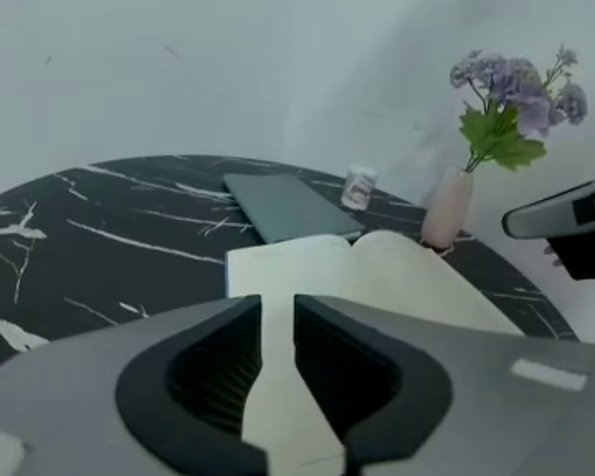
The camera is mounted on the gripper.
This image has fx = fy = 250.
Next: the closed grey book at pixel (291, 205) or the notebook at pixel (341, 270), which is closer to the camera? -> the notebook
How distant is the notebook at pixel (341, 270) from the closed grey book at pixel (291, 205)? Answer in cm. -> 15.0 cm
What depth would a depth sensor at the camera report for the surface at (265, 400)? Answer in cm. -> 14.7 cm
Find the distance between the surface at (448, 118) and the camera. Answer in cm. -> 43.7 cm
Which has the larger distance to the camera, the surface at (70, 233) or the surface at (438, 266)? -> the surface at (438, 266)
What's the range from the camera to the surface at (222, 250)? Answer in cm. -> 26.8 cm
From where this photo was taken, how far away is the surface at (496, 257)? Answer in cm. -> 37.4 cm
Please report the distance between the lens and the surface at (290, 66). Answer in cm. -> 60.3 cm
